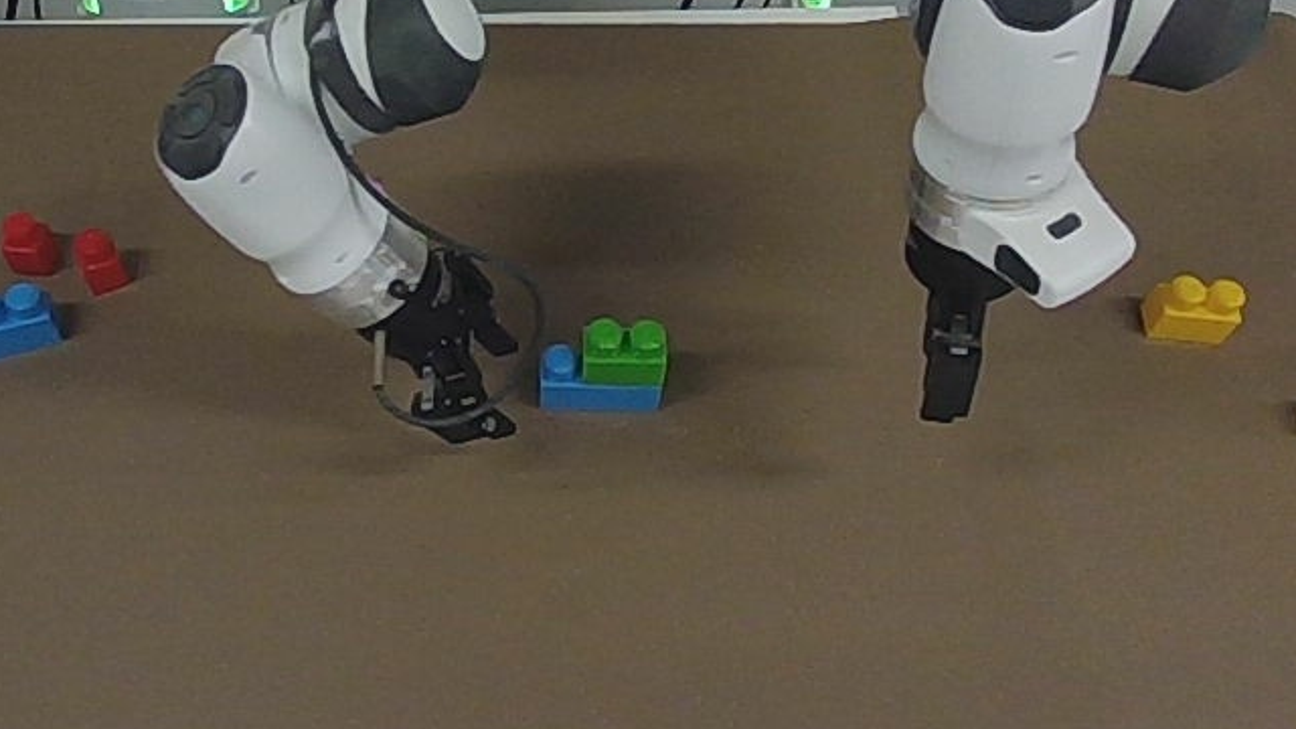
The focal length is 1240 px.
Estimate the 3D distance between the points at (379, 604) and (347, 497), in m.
0.088
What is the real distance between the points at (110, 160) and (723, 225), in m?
0.560
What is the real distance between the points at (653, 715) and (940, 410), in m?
0.288
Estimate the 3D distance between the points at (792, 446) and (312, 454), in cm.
37.4
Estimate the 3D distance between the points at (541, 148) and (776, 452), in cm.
35.8
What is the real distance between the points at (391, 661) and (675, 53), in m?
0.642
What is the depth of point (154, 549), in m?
0.918
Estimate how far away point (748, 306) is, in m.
1.047
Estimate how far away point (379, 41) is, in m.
0.733
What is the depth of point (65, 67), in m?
1.195
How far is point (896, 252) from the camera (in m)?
1.086
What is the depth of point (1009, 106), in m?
0.633
